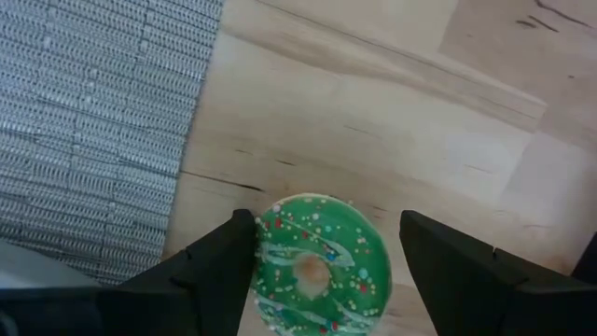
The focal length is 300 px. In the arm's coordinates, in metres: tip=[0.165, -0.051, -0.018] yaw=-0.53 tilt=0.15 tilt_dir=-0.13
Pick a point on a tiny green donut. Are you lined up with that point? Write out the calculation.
Tiny green donut: pixel (322, 276)
Spot straight below the gripper: (328, 221)
Error right in the picture: about -0.004 m
Error up in the picture: about -0.014 m
Picture right, in the arm's axes = (cos(yaw), sin(yaw)) = (cos(-0.53), sin(-0.53)) = (0.863, -0.506)
Picture up, in the arm's axes = (-sin(yaw), cos(yaw)) = (0.506, 0.863)
Move = error right * picture right + error up * picture up = -0.004 * (0.863, -0.506) + (-0.014) * (0.506, 0.863) = (-0.011, -0.010) m
Goal = tip + move = (0.165, -0.051) + (-0.011, -0.010) = (0.154, -0.061) m
Length of the move = sqrt((-0.011)^2 + (-0.010)^2) = 0.015 m
Lined up (within 0.02 m)? 0.015 < 0.02, so yes
